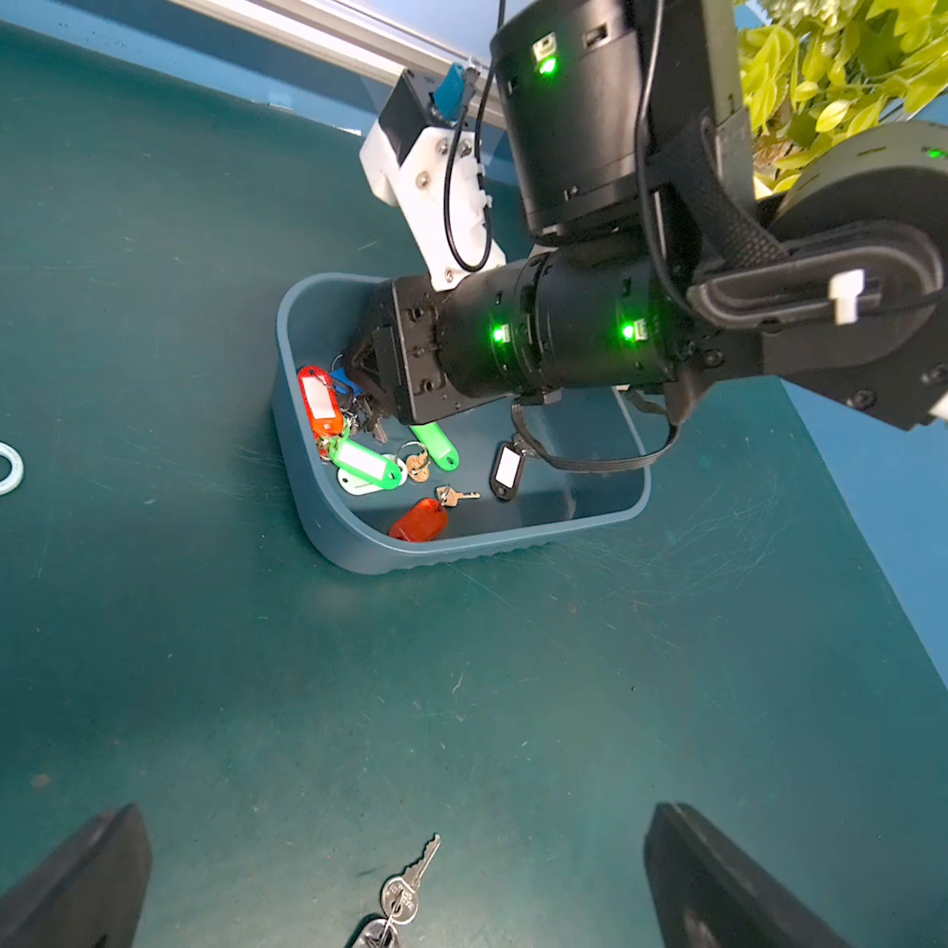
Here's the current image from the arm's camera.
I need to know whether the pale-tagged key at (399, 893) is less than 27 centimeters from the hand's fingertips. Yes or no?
Yes

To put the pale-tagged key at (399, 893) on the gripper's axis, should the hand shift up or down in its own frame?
Down

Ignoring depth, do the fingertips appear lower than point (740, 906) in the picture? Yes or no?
No

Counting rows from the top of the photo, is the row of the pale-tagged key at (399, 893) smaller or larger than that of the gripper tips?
Larger

